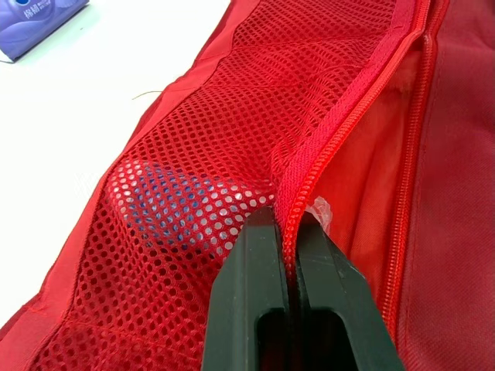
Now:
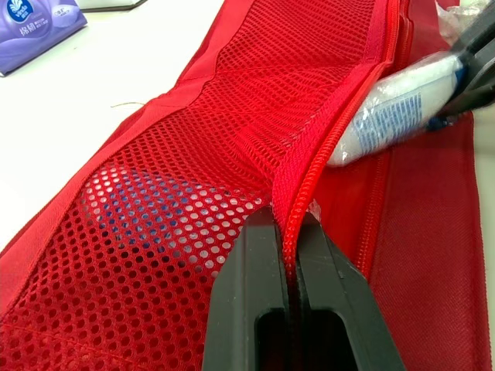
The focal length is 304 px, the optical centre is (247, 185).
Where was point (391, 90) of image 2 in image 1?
moved
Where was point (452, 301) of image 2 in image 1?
out of view
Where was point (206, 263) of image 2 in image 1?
hidden
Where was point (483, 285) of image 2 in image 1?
out of view
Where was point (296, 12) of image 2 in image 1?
out of view
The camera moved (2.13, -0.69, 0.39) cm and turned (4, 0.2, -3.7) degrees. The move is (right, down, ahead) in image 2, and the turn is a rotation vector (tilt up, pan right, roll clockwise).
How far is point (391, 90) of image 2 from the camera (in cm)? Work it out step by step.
Match in image 1: it moved, so can't triangulate
Depth by eye ≈ 14.3 cm
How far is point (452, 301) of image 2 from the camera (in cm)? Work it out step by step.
Match in image 1: out of view, so can't triangulate
Depth by eye ≈ 10.6 cm
